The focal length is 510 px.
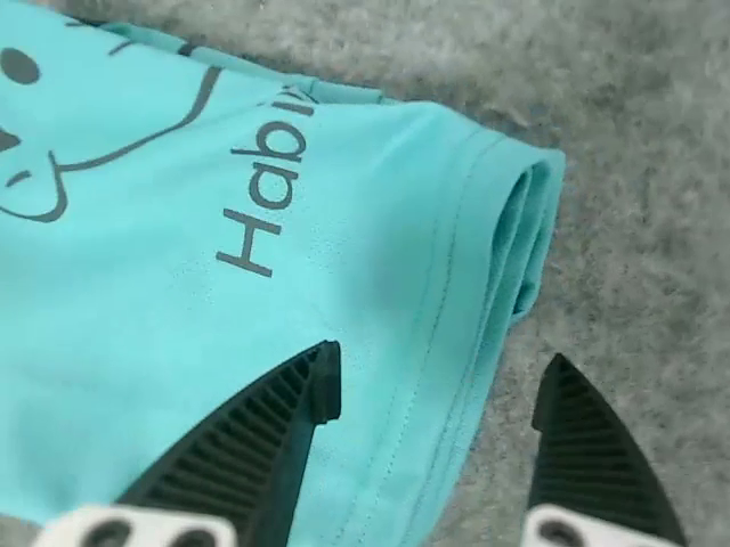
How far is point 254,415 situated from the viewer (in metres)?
0.101

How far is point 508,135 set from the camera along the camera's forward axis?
165mm

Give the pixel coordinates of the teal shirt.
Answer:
(228, 250)

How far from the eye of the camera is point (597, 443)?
0.304 ft

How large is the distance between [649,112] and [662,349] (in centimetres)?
7.7

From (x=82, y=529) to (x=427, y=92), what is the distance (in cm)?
14.4

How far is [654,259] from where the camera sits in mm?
168

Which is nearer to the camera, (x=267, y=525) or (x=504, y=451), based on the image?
(x=267, y=525)

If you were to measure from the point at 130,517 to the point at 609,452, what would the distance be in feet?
0.251

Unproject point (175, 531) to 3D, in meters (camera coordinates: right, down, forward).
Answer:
(-0.027, 0.034, 0.069)

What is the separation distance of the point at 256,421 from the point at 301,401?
12 millimetres

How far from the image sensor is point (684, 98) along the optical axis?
0.533ft

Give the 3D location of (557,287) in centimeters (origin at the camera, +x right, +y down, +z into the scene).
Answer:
(6.0, 0.5, 17.0)

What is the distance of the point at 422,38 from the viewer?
163mm

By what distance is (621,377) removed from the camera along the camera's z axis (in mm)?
173

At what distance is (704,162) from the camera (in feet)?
0.540

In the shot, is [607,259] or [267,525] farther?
[607,259]
